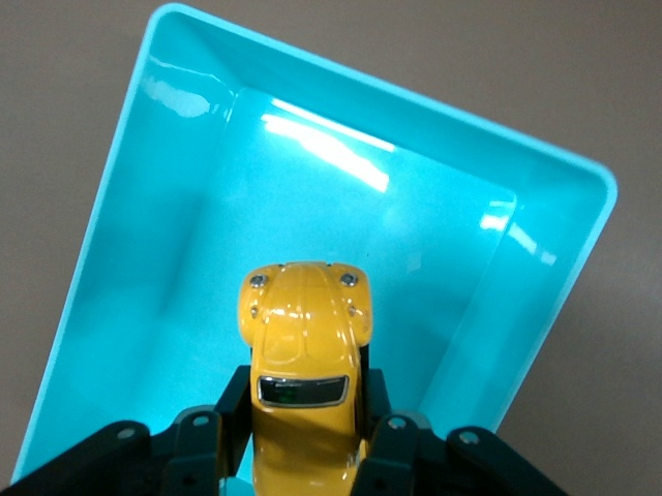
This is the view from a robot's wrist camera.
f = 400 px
- Tell me how far into the scene the bin @ column 155, row 206 sits, measured from the camera.
- 24.9cm
- Is the separation between the car @ column 304, row 320 and the camera under 10cm? (yes/no)
- No
- What distance separates the surface at column 319, row 175 from the camera?
- 29.7cm
- Which is the far one, the surface at column 345, row 280 or the surface at column 86, row 307?
- The surface at column 86, row 307
- Estimate the distance from the camera to the surface at column 335, row 282.
- 14.1cm
- At what distance from the camera does the surface at column 357, row 84 appear?
- 20.0cm
- How far back from the lens is the surface at column 561, row 396?
- 29.7cm
- Estimate depth: the surface at column 231, row 67.
- 25.8cm
